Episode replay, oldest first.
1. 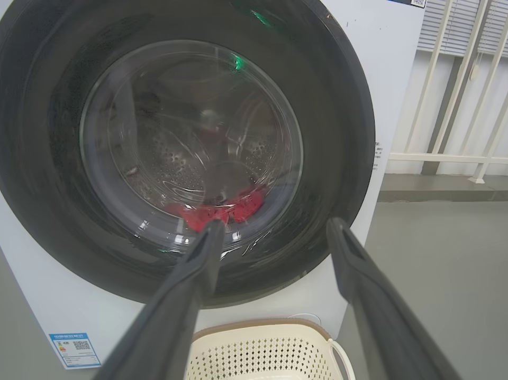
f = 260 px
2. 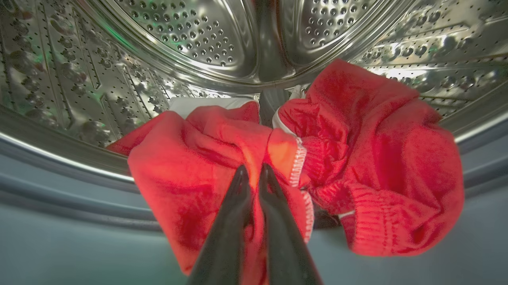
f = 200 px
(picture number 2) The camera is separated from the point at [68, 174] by 129 millimetres.
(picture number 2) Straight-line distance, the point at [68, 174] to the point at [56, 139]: 29 millimetres.
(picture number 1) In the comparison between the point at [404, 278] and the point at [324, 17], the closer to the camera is the point at [324, 17].
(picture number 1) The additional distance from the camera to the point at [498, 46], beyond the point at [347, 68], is 808 millimetres.
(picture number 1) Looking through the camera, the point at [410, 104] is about 1305 millimetres away.
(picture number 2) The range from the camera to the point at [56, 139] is 136 millimetres.
